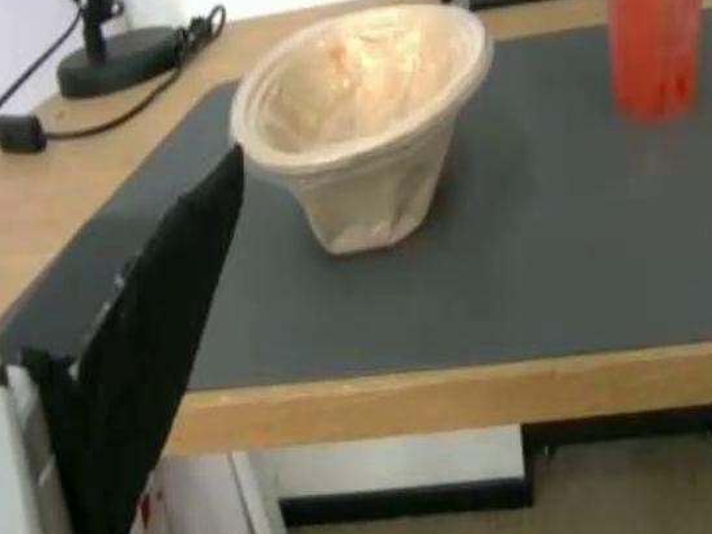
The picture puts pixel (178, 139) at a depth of 56.7 centimetres.
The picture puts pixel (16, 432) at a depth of 7.9 centimetres.
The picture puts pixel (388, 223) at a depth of 34.8 centimetres.
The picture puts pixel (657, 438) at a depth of 125.7 centimetres.
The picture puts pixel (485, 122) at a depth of 46.1 centimetres.
